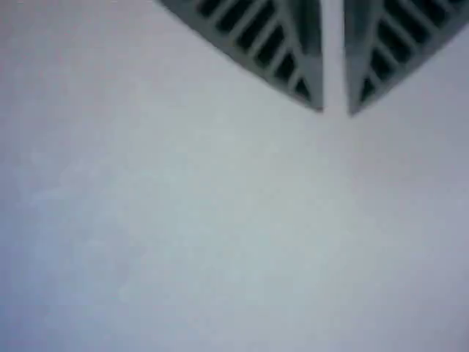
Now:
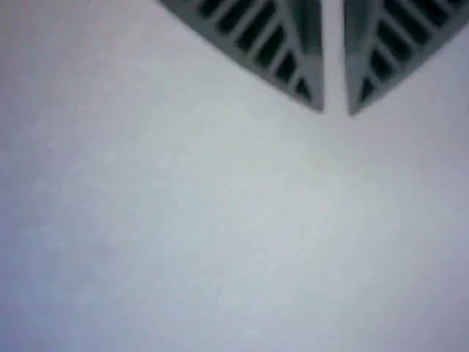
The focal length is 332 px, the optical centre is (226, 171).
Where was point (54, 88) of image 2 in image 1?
[99, 139]
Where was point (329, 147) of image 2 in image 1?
[309, 151]
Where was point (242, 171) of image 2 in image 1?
[245, 180]
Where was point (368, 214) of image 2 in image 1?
[344, 198]
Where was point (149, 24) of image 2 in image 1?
[160, 79]
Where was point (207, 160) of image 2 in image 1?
[218, 176]
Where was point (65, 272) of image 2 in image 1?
[130, 271]
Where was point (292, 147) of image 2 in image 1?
[280, 156]
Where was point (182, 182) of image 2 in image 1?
[202, 195]
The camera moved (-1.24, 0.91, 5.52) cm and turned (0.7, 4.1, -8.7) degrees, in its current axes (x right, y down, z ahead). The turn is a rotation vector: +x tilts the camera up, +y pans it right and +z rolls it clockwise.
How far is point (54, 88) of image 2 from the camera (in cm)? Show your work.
In image 1: (99, 139)
Lens distortion: small
With the camera's turn undone = (99, 139) rotated by (-0.7, -4.1, 8.7) degrees = (78, 121)
Disparity in y = 121 - 88 = 33 px
Pixels from centre = 121 - 171 = -50 px
Depth = (focal length · move down - pixels from centre · move ahead) / disparity = (332 · 0.91 - (-50) · 5.52) / 33 = (302.12 - (-276)) / 33 = 578.12 / 33 = 17.5 cm
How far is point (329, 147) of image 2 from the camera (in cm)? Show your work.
In image 1: (309, 151)
Lens distortion: small
With the camera's turn undone = (309, 151) rotated by (-0.7, -4.1, 8.7) degrees = (286, 166)
Disparity in x = 286 - 329 = -43 px
Pixels from centre = 286 - 226 = 60 px
Depth = (focal length · move right - pixels from centre · move ahead) / disparity = (332 · (-1.24) - 60 · 5.52) / (-43) = (-411.68 - 331.2) / (-43) = -742.88 / (-43) = 17.3 cm
